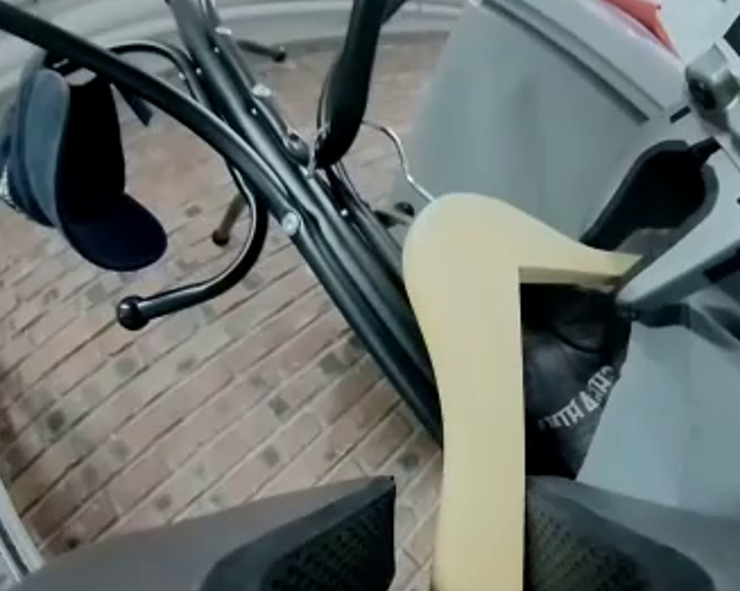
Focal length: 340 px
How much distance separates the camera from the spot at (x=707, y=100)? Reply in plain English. The scene depth at the spot at (x=707, y=100) is 4.0 inches.
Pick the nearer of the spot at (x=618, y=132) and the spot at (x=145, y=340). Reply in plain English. Of the spot at (x=618, y=132) and the spot at (x=145, y=340), the lower depth value goes to the spot at (x=618, y=132).
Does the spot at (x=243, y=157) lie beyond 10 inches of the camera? no
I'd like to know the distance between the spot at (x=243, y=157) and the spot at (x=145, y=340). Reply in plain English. A string stretched from the spot at (x=243, y=157) to the spot at (x=145, y=340) would measure 22.5 inches.
